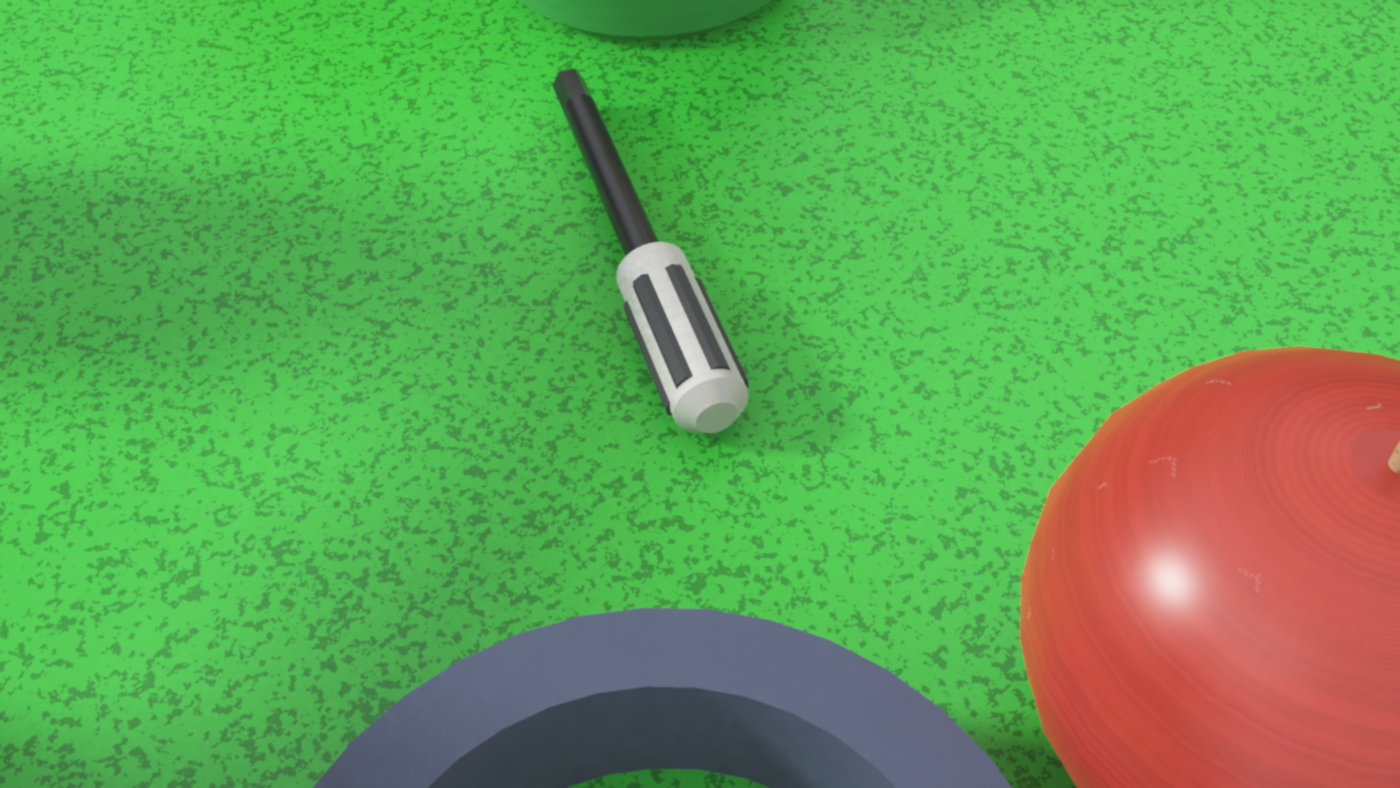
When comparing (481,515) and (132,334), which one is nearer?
(481,515)

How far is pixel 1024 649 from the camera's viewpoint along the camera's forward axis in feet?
0.612

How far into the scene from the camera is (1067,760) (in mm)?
181

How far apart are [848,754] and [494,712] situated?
4.7 centimetres

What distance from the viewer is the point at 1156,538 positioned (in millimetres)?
164

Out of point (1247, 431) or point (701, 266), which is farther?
point (701, 266)

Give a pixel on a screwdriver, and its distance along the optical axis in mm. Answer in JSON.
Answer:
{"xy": [658, 286], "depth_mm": 254}

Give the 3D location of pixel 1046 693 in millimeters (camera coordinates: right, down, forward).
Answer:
(43, 38, 179)

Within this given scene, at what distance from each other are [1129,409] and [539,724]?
88 millimetres

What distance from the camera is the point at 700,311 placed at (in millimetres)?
249

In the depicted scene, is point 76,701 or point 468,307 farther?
point 468,307

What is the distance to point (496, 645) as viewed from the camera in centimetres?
19.5

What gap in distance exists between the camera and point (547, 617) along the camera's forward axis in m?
0.226

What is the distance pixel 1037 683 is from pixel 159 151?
21.7 cm

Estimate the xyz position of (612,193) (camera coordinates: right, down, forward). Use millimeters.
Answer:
(-17, -39, 276)

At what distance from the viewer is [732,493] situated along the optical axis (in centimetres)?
24.1

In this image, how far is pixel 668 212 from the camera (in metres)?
0.287
